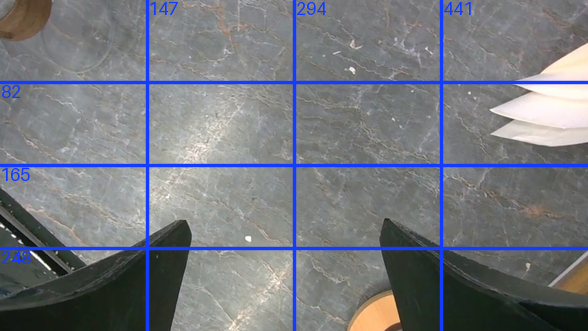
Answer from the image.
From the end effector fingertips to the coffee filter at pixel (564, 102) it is eleven inches.
